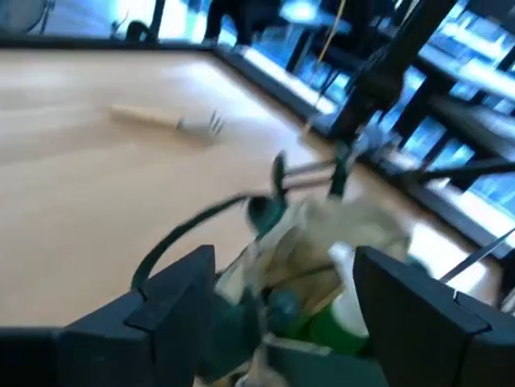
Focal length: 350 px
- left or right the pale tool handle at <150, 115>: Left
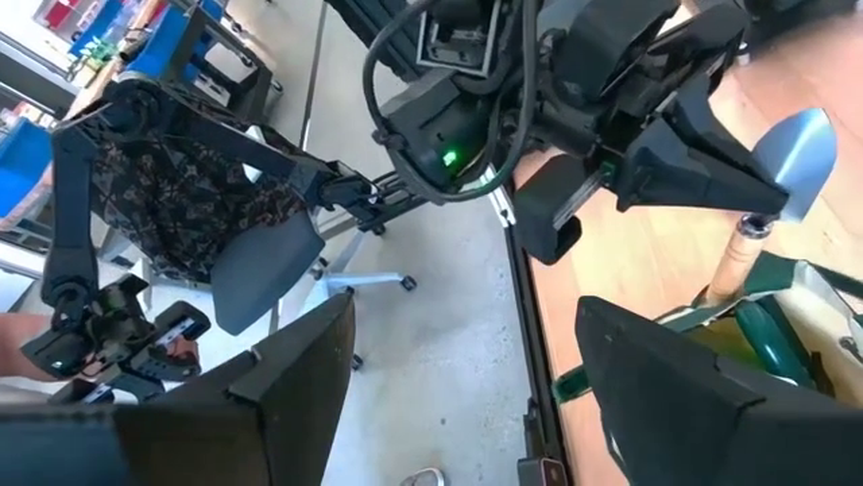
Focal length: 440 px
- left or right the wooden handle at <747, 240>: Right
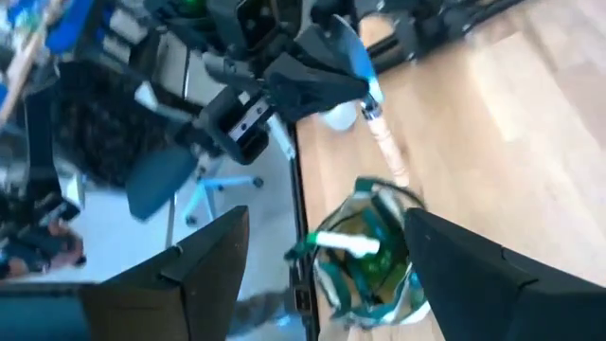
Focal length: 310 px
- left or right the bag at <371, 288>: Right
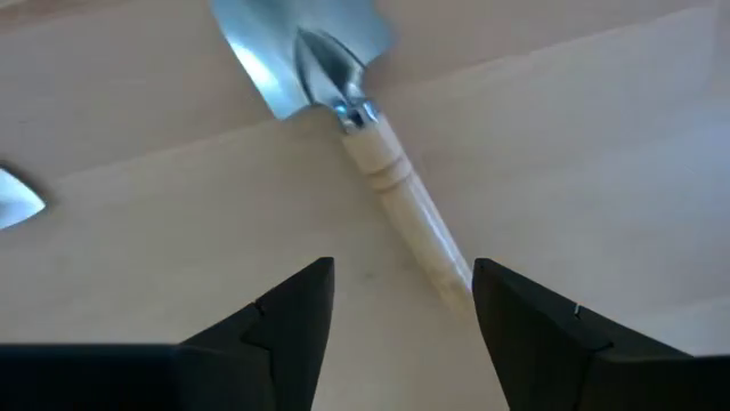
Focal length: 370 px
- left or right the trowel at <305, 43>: Left
